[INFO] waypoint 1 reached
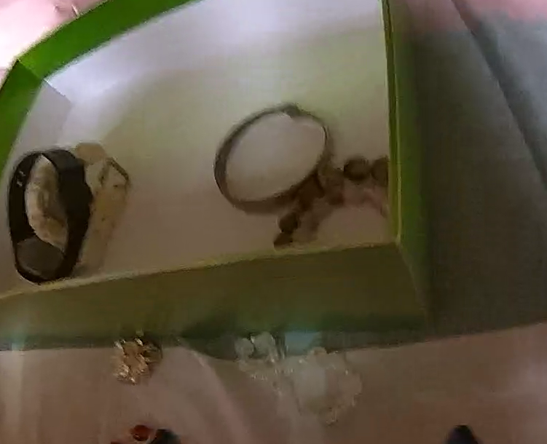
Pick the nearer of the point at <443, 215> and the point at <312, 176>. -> point at <443, 215>
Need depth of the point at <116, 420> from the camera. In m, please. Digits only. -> 0.191
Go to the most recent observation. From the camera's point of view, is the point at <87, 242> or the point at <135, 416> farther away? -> point at <87, 242>
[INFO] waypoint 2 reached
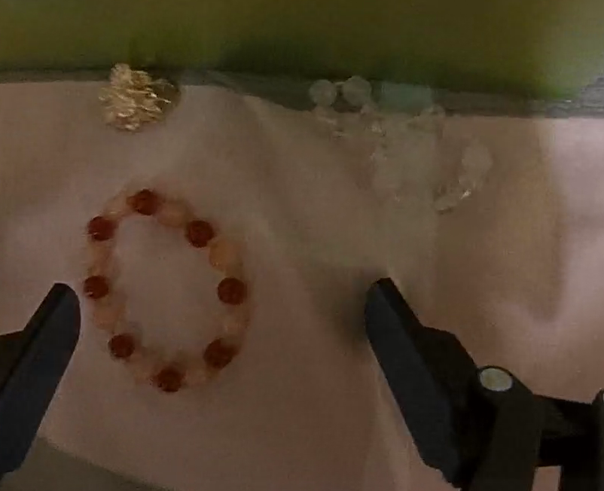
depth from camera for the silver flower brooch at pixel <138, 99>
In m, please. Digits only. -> 0.130
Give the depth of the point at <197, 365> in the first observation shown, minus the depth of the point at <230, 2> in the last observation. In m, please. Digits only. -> 0.095
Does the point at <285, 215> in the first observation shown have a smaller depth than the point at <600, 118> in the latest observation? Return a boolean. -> False
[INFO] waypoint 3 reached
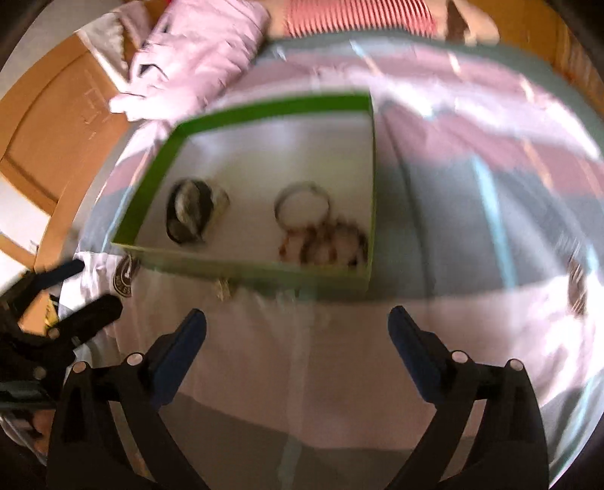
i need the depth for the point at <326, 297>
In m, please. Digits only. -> 0.199
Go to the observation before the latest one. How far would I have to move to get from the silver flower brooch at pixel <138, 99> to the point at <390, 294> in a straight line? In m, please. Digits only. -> 0.092
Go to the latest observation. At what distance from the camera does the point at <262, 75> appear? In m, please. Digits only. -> 0.448
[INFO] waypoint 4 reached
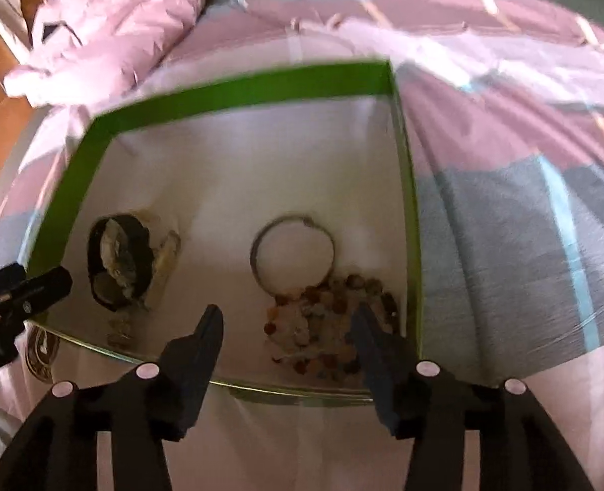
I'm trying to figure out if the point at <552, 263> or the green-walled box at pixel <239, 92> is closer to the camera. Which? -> point at <552, 263>
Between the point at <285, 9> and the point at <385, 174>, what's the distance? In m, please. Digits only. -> 0.340
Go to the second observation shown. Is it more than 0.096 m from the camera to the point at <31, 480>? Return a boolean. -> True
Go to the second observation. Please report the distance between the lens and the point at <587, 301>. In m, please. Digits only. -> 0.114
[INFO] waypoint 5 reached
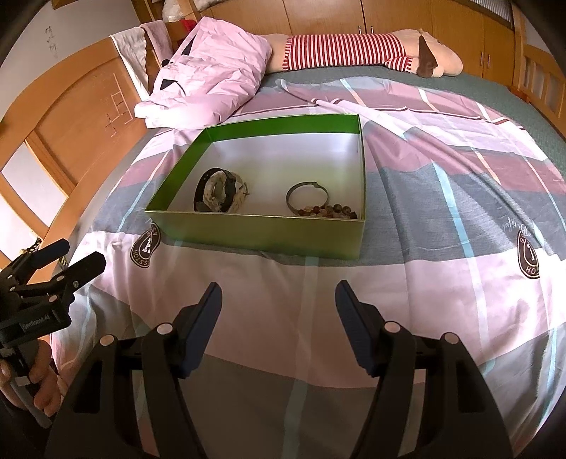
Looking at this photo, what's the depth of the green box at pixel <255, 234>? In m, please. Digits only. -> 0.228
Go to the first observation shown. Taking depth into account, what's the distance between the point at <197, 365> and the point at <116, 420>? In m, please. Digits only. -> 0.055
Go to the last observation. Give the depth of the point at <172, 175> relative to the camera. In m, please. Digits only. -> 0.303
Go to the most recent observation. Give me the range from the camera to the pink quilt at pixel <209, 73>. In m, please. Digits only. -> 0.494
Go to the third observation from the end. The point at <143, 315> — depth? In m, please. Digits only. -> 0.238
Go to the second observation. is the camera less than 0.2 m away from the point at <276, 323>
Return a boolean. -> True
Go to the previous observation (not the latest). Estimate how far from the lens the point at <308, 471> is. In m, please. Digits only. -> 0.151
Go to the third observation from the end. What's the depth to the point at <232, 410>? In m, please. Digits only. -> 0.171
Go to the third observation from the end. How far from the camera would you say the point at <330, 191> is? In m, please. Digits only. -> 0.244
